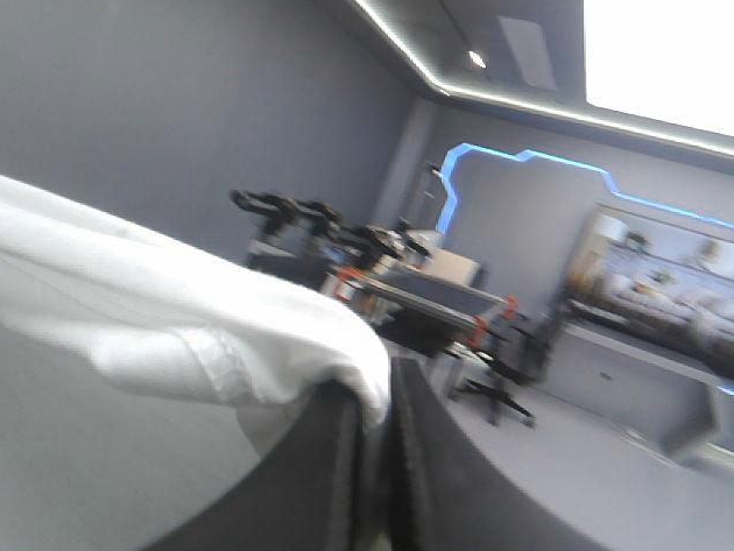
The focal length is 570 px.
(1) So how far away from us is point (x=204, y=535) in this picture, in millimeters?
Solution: 63 mm
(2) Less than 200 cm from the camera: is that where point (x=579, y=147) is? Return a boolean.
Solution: false
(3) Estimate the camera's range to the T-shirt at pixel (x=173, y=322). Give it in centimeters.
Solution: 12.1 cm
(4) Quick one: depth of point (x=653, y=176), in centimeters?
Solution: 360.8 cm
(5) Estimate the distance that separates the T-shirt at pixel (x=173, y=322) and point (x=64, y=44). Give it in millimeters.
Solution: 2541 mm
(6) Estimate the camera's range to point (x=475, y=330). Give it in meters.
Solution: 2.748 m
